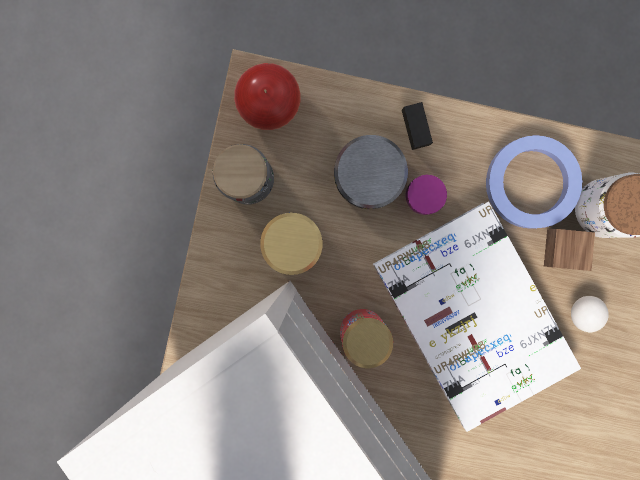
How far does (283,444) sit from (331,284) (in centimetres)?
51.0

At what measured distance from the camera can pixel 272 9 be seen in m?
2.05

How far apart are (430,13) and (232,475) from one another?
1.61 meters

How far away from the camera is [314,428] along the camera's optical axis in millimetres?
604

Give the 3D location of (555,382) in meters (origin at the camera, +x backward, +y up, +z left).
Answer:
(-1.070, -0.163, -0.270)

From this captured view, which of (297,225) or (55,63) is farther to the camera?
(55,63)

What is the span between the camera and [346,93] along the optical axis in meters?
1.11

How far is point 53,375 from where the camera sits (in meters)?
2.05

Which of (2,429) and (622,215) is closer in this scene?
(622,215)

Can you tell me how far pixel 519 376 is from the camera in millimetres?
1070

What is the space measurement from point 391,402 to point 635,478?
30.3cm

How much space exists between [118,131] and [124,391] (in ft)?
1.88

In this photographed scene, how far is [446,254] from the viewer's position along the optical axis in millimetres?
1070

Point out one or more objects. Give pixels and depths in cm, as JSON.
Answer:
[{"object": "cylinder", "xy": [426, 194], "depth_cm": 108.1}]

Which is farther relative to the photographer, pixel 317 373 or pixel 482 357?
pixel 482 357

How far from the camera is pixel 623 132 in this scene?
2.05 metres

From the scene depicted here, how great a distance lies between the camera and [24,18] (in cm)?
205.0

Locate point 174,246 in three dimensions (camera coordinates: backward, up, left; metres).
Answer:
(-2.050, -0.014, 0.320)
